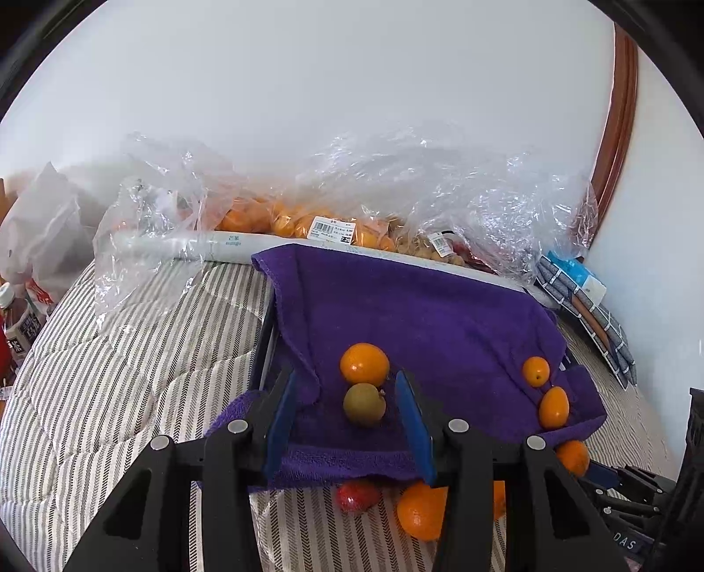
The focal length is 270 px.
Tell me the distance from the viewpoint to the spot at pixel (528, 255). Measure in mm. Roughly is fine. Reply in plain English. -> The range from the camera to the spot at pixel (528, 255) is 337mm.
Camera distance of the spot at pixel (409, 198)? Measure in mm. Roughly is fine. Reply in plain English. -> Measured from the camera, the spot at pixel (409, 198) is 377mm away.
What depth does the camera see the spot at pixel (494, 283) at? Measure in mm. Roughly is fine. Reply in plain English. -> In this image, the depth of the spot at pixel (494, 283) is roughly 323mm.
Determine whether the spot at pixel (512, 301) is located at a distance greater than 100mm from the camera. (yes/no) -> Yes.
Less than 100mm between the lens and the spot at pixel (363, 254)? (yes/no) -> No.
In this photo, does the spot at pixel (442, 401) lie less than 300mm from the point the shot was taken from? (yes/no) -> Yes.
